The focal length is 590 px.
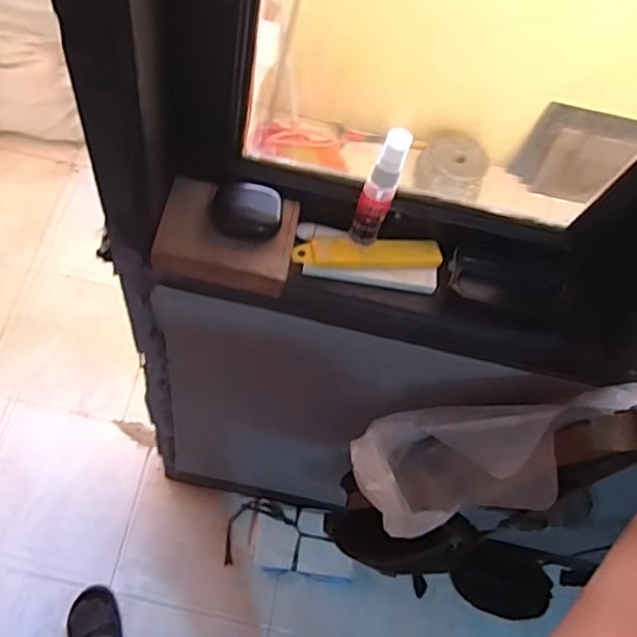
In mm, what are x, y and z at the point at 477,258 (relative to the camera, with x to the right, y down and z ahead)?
(134, -51, 521)

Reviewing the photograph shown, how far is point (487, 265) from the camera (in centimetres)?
52.3

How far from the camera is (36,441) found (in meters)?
1.529

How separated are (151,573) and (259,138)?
1.346 m

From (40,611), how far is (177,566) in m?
0.340

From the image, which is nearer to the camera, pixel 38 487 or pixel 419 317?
pixel 419 317

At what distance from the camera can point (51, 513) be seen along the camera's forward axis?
1.456m

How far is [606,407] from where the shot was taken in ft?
1.560

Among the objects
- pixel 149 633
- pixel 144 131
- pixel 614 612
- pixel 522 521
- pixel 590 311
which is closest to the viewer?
pixel 144 131

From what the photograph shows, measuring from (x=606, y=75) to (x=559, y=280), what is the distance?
5.209 feet

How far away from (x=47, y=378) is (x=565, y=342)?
1.445 m

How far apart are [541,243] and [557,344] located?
94 mm

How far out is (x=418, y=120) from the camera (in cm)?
207.6

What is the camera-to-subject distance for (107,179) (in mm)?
391

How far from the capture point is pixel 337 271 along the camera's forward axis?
505mm

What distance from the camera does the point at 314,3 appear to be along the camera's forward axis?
1857 mm

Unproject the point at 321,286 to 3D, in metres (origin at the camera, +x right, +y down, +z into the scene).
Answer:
(0.001, -0.027, 0.510)

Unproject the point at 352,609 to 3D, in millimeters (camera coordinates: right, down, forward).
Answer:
(81, 733, 1508)

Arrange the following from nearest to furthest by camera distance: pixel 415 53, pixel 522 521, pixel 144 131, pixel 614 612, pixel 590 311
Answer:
pixel 144 131, pixel 614 612, pixel 590 311, pixel 522 521, pixel 415 53

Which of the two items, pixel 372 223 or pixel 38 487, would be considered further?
pixel 38 487

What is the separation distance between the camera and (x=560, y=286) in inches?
20.28

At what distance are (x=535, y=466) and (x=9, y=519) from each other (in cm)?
138.7

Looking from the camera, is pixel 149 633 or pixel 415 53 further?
pixel 415 53
